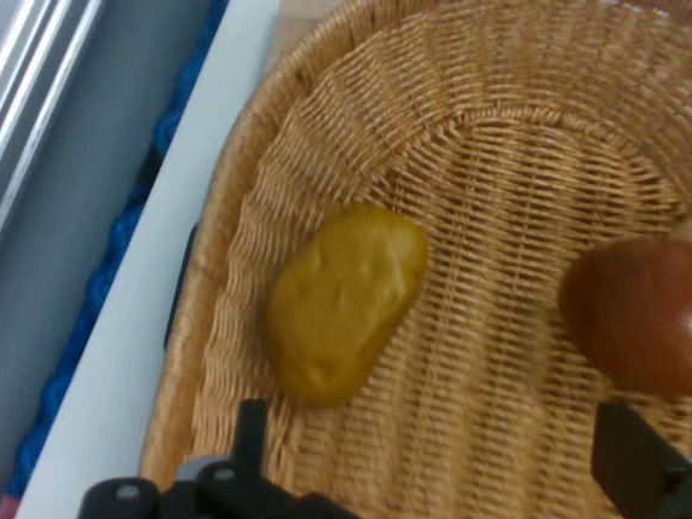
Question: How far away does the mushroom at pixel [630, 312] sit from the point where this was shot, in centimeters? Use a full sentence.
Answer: Measured from the camera, the mushroom at pixel [630, 312] is 28.3cm away.

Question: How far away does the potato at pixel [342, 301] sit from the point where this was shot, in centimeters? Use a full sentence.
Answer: Measured from the camera, the potato at pixel [342, 301] is 30.5cm away.

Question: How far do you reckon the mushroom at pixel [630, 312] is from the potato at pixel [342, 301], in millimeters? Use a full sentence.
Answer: A string stretched from the mushroom at pixel [630, 312] to the potato at pixel [342, 301] would measure 111mm.

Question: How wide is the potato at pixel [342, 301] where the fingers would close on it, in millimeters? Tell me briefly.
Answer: Edge to edge, the potato at pixel [342, 301] spans 55mm.

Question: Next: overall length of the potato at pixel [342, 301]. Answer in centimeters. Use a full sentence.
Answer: The longest measurement of the potato at pixel [342, 301] is around 9.2cm.

